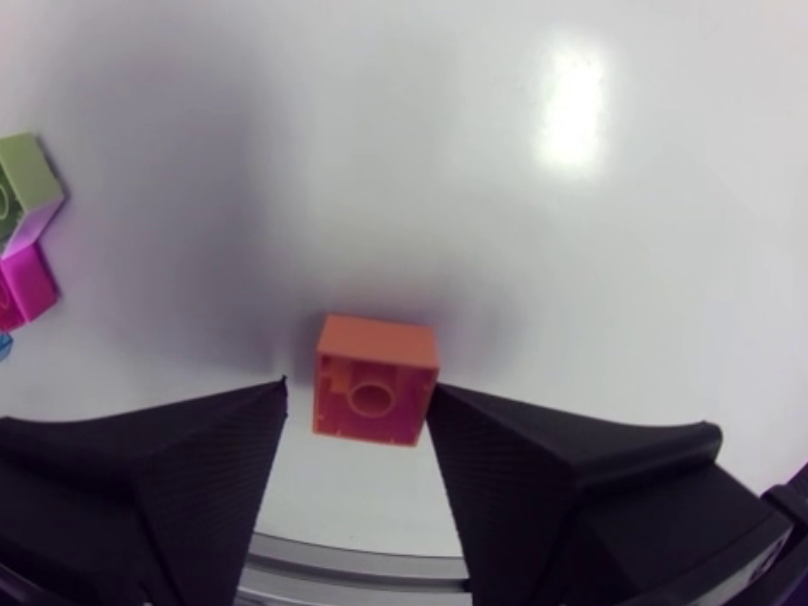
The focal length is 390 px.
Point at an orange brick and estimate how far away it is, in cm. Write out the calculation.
Location: (379, 365)
Edges: (317, 373), (432, 388)
Size in the image = √((432 - 317)² + (388 - 373)²) = 116 px
True size ≈ 3.4 cm
Depth = focal length · true size / size in the image = 390 · 3.4 / 116 = 11.4 cm
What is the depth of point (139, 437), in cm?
5.6
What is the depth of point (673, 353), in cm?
11.3
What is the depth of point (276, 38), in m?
0.084
